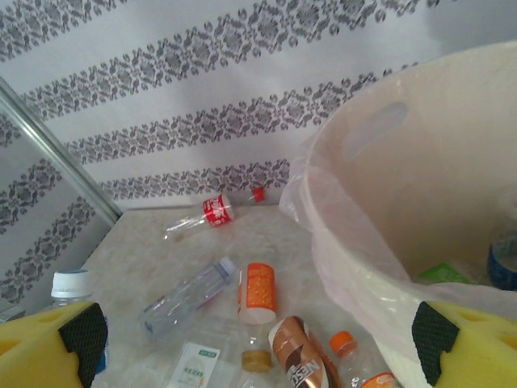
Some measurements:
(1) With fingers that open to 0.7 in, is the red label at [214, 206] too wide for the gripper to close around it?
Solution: Yes.
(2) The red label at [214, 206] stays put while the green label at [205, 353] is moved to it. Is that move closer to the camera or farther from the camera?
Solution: Farther.
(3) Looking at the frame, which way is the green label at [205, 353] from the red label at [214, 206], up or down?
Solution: Down.
